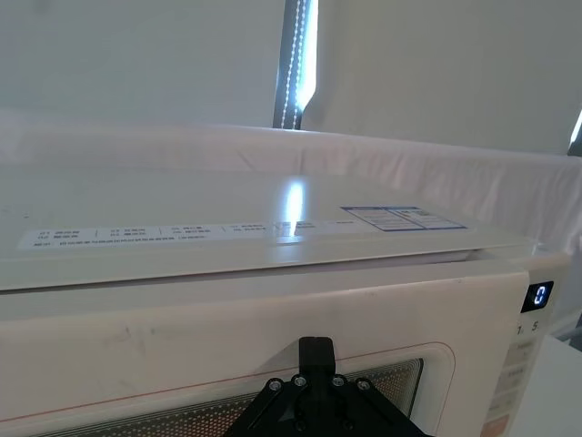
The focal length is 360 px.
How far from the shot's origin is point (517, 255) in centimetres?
25.8

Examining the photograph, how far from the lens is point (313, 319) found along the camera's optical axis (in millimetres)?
174

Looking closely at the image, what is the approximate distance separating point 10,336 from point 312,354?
0.405 ft

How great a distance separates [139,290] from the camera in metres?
0.162

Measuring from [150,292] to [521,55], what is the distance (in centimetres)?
113.5

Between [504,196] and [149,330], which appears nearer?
[149,330]

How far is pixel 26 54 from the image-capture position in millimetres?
521

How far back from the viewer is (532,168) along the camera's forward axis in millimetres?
859

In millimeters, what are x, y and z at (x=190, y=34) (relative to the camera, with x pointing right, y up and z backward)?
(-179, 319, -618)

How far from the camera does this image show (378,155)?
0.612 m

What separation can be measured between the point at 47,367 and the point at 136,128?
1.067ft

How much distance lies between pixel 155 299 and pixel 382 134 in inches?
30.43

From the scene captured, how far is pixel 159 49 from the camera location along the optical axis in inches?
23.77

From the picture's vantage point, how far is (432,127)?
0.900 meters

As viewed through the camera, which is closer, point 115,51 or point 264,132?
point 264,132

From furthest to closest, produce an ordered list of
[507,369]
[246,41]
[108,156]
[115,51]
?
[246,41]
[115,51]
[108,156]
[507,369]

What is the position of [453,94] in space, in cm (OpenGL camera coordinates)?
(39.7, 31.0, -89.4)

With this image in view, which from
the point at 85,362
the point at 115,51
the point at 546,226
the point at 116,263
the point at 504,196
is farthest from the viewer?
the point at 546,226

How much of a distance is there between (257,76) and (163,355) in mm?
632

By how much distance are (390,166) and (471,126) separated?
46.9 cm

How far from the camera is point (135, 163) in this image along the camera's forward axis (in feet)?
1.382

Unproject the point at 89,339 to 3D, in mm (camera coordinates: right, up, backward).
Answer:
(-86, -50, -149)

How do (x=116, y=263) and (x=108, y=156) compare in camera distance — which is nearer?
(x=116, y=263)
